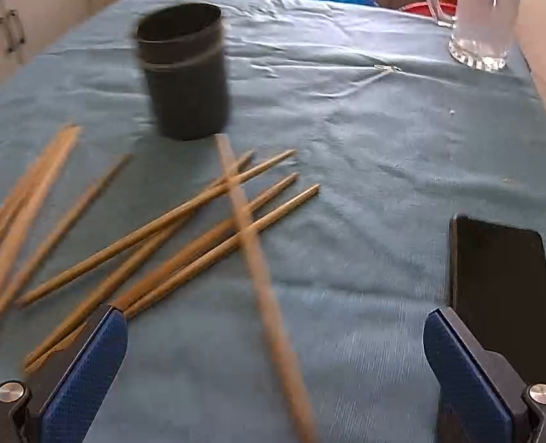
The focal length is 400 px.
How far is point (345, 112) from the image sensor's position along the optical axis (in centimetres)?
35.5

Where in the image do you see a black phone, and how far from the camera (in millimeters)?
(501, 277), 225 millimeters

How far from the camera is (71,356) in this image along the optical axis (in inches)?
3.32

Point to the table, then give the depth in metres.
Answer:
(379, 142), 0.326 metres

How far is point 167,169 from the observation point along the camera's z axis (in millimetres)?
315

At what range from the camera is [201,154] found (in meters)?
0.33

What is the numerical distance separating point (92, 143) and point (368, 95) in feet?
0.90

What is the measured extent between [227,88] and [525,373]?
0.32 m

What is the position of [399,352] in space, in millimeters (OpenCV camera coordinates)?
(71, 75, 208)

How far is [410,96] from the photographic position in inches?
14.55

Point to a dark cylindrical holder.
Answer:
(186, 71)

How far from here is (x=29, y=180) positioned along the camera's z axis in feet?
1.02

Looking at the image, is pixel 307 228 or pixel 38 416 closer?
pixel 38 416

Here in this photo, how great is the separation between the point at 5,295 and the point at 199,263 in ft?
0.48

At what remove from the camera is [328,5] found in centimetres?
54.0

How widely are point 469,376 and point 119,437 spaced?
0.18m

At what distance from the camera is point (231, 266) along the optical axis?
9.93 inches

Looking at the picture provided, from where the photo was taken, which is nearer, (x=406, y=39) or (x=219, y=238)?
(x=219, y=238)

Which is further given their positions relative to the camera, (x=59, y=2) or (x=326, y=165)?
(x=59, y=2)

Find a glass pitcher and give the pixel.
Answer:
[482, 13]

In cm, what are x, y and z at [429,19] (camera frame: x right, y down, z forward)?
(23.8, -30.3, 50.8)
